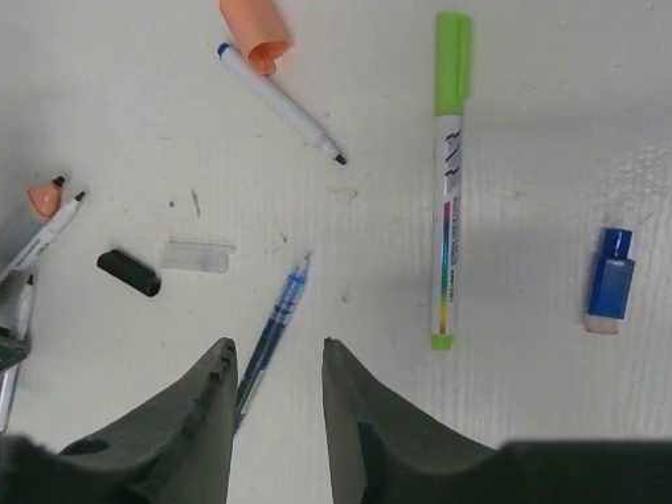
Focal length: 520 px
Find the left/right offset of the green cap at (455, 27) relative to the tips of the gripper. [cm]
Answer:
Estimate: 7 cm to the right.
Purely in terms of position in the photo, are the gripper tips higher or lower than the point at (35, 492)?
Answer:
The gripper tips are higher in the photo.
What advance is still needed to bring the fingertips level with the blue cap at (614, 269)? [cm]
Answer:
Something like 5 cm.
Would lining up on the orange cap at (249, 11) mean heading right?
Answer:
no
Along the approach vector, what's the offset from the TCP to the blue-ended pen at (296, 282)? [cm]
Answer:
Roughly 8 cm.
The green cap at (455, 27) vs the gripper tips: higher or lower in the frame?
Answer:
In the frame, the green cap at (455, 27) appears higher than the gripper tips.
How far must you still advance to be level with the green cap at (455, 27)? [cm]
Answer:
Looks like 13 cm.
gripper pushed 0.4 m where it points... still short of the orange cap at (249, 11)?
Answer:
no
